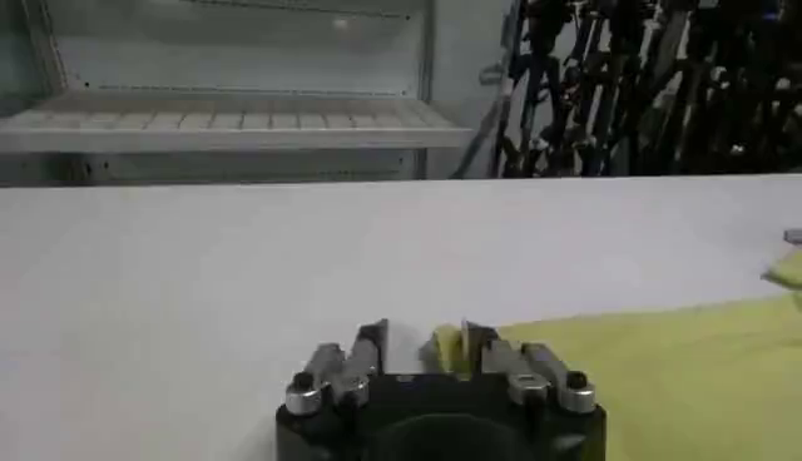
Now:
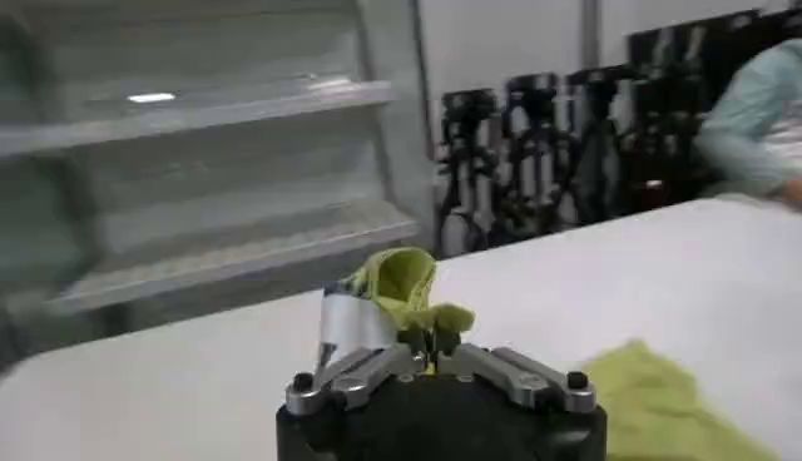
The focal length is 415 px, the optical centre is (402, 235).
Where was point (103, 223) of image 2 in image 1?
[57, 48]
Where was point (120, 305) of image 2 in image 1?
[76, 160]
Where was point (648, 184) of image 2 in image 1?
[733, 148]
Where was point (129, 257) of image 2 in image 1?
[90, 100]
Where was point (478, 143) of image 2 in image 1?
[552, 52]
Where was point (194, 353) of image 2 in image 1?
[159, 243]
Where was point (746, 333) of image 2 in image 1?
out of view
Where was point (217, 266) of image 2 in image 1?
[204, 132]
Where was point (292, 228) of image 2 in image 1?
[304, 108]
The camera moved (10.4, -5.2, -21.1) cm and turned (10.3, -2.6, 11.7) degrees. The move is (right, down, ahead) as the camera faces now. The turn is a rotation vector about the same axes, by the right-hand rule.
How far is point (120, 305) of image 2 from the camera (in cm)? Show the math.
Match in image 1: (76, 160)
Lens distortion: small
Corrected for the turn = (76, 160) rotated by (-10.3, 2.6, -11.7) degrees = (105, 299)
Shift in x = 105 − 120 = -15 px
Pixels from centre = 105 − 402 = -297 px
Depth = (focal length × move right − pixels from centre × move ahead) / shift = (415 × 10.4 − (-297) × (-21.1)) / (-15) = (4316 − 6266.7) / (-15) = -1950.7 / (-15) = 130.0 cm
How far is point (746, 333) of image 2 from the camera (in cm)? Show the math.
Match in image 1: out of view, so can't triangulate
Estimated depth ≈ 42.0 cm
